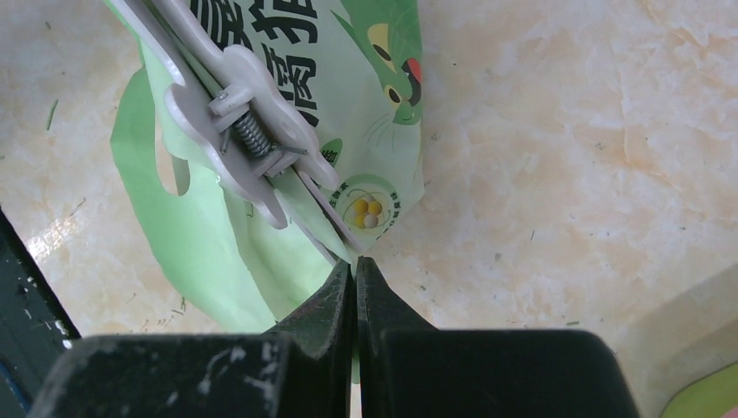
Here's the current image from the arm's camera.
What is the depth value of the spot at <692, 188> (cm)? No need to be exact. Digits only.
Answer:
28
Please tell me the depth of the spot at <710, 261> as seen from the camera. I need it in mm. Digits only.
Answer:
280
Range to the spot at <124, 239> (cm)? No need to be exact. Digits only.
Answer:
31
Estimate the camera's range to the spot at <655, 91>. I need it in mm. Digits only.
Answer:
277
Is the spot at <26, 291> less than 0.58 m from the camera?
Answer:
yes
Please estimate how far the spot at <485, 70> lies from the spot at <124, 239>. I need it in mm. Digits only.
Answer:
320
